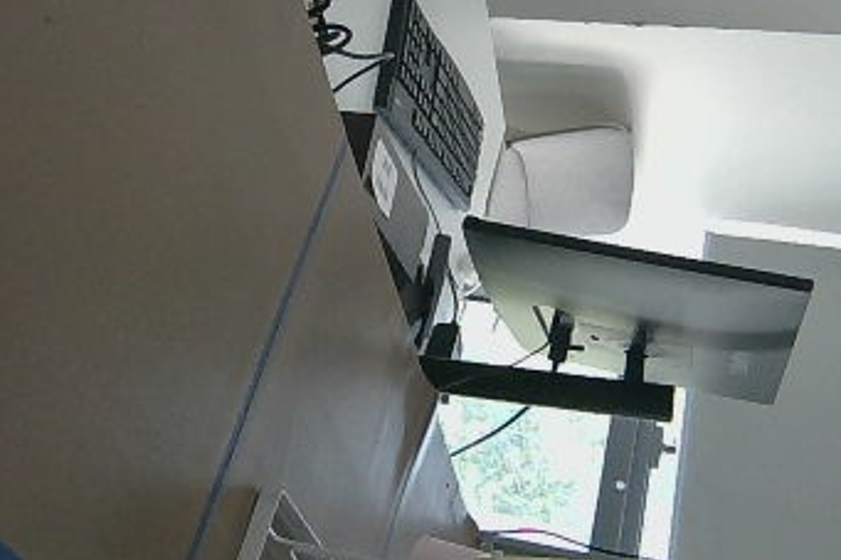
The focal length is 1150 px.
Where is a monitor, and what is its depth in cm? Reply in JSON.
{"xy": [639, 317], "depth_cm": 116.6}
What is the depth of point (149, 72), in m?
0.571
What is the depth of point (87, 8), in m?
0.513
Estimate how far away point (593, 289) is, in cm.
112.6
